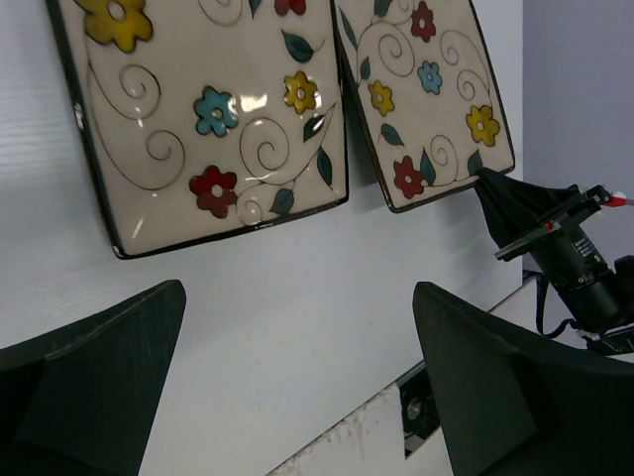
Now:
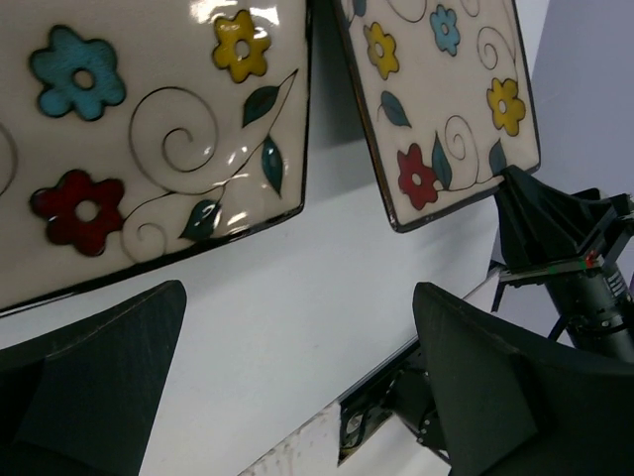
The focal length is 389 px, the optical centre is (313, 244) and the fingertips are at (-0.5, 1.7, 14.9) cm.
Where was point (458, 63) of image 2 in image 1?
[441, 99]
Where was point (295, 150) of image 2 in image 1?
[339, 157]
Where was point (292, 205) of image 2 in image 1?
[340, 196]
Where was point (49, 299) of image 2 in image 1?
[198, 243]
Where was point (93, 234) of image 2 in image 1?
[221, 205]
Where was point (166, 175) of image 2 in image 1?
[260, 171]
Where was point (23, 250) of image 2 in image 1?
[186, 211]
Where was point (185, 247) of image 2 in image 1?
[273, 218]
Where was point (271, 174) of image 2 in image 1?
[324, 173]
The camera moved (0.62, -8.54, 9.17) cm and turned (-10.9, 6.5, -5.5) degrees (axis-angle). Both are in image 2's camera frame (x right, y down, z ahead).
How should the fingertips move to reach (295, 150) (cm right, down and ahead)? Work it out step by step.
In image 1: (339, 157)
Lens distortion: small
With the camera's turn undone = (339, 157) rotated by (10.9, -6.5, 5.5) degrees = (307, 76)
Parallax in y = 76 - 150 = -74 px
Pixels from centre = 76 - 244 = -168 px
Depth = (focal length × move down - pixels from centre × move ahead) / parallax = (389 × (-8.54) - (-168) × 9.17) / (-74) = (-3322.06 - (-1540.56)) / (-74) = -1781.5 / (-74) = 24.1 cm
Right of the camera = (x - centre x) × depth / focal length = (295 - 313) × 24.1 / 389 = -1.1 cm
Down from the camera = (y - centre y) × depth / focal length = (150 - 244) × 24.1 / 389 = -5.8 cm
From the fingertips = (right, down, depth) - fingertips = (-1.1, -5.8, 24.1) - (-0.5, 1.7, 14.9) = (-0.6, -7.5, 9.2) cm
Between the fingers? no
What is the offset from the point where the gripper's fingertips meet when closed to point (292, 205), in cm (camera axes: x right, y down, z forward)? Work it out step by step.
In image 1: (340, 196)
Lens distortion: small
With the camera's turn undone = (340, 196) rotated by (10.9, -6.5, 5.5) degrees = (304, 119)
Parallax in y = 119 - 205 = -86 px
Pixels from centre = 119 - 244 = -125 px
Depth = (focal length × move down - pixels from centre × move ahead) / parallax = (389 × (-8.54) - (-125) × 9.17) / (-86) = (-3322.06 - (-1146.25)) / (-86) = -2175.81 / (-86) = 25.3 cm
Right of the camera = (x - centre x) × depth / focal length = (292 - 313) × 25.3 / 389 = -1.4 cm
Down from the camera = (y - centre y) × depth / focal length = (205 - 244) × 25.3 / 389 = -2.5 cm
From the fingertips = (right, down, depth) - fingertips = (-1.4, -2.5, 25.3) - (-0.5, 1.7, 14.9) = (-0.9, -4.2, 10.4) cm
Between the fingers? no
